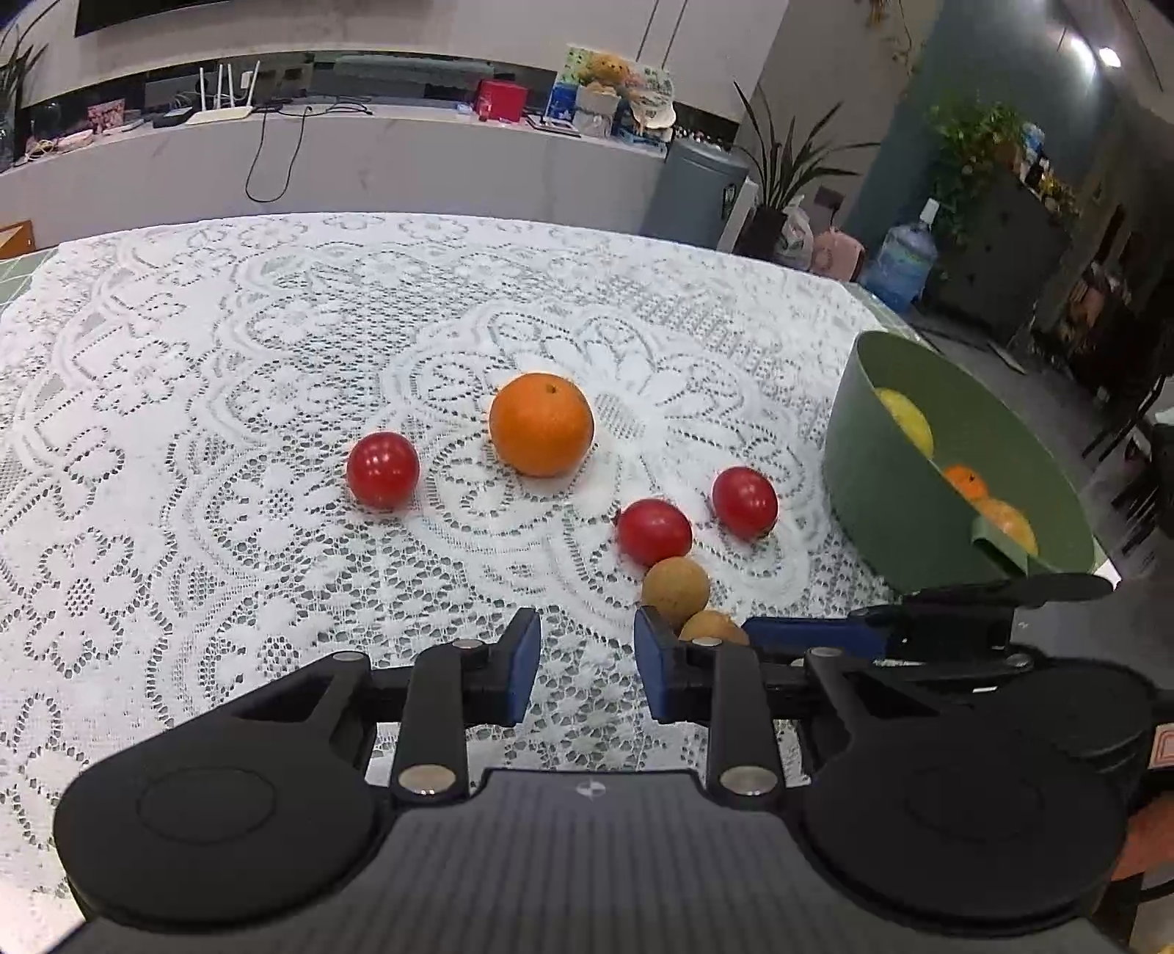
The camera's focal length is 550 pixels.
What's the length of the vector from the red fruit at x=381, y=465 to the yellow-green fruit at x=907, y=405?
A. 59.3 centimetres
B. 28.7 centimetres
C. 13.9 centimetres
B.
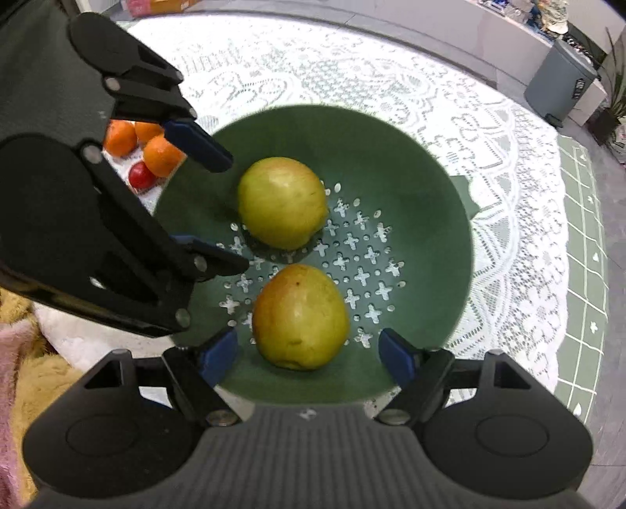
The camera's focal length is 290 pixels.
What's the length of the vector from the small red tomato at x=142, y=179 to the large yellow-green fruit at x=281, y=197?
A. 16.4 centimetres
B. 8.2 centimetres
A.
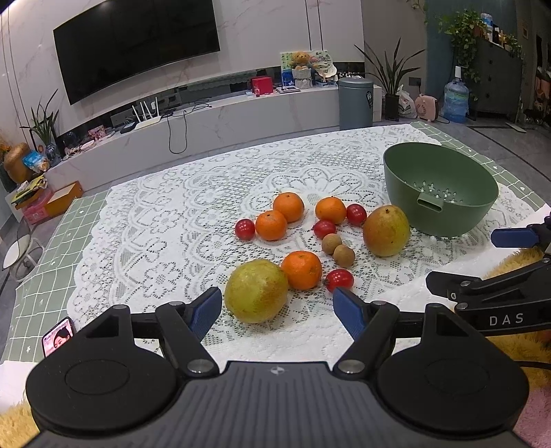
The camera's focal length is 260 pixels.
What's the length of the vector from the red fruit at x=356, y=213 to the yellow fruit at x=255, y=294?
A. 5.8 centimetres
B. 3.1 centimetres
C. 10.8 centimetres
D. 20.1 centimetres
D.
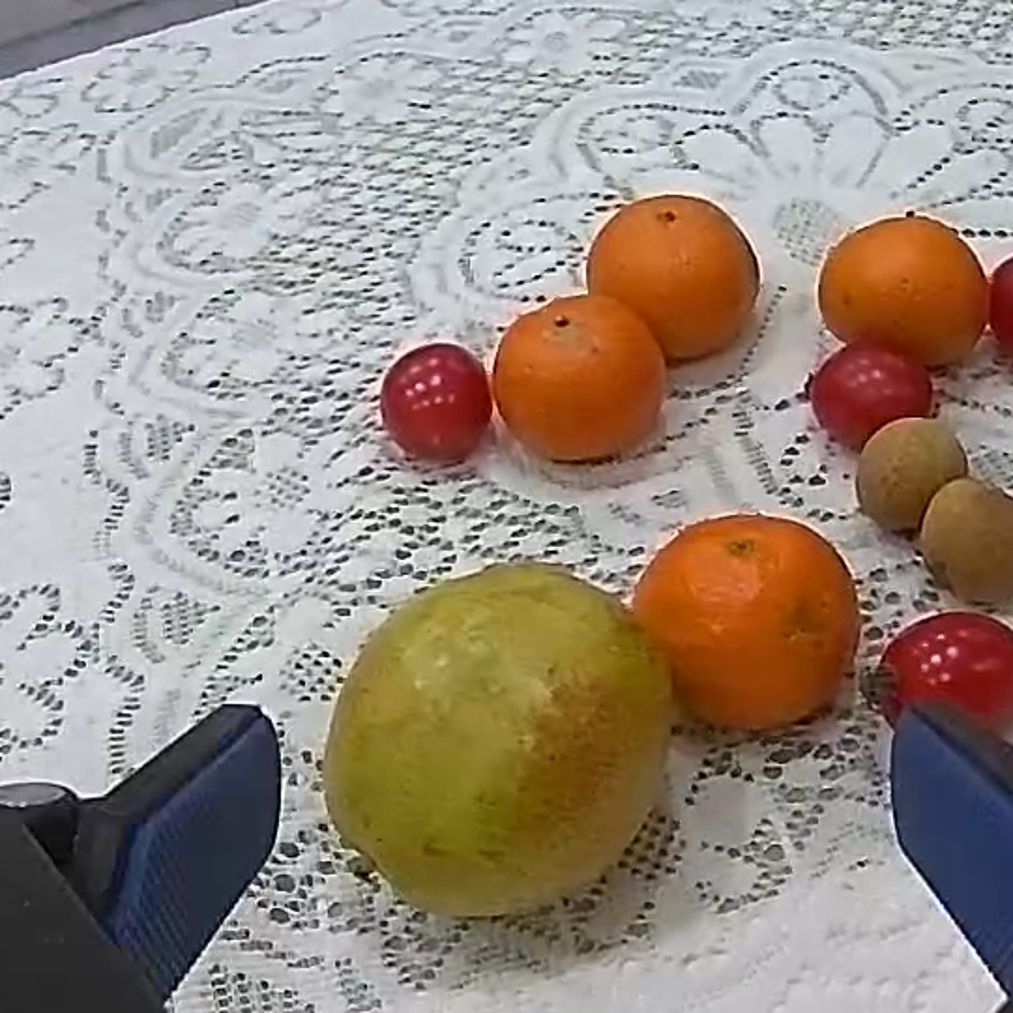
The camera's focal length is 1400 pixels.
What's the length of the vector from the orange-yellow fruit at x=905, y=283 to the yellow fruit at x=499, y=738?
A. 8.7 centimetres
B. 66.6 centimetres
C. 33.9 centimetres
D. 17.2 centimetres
D.
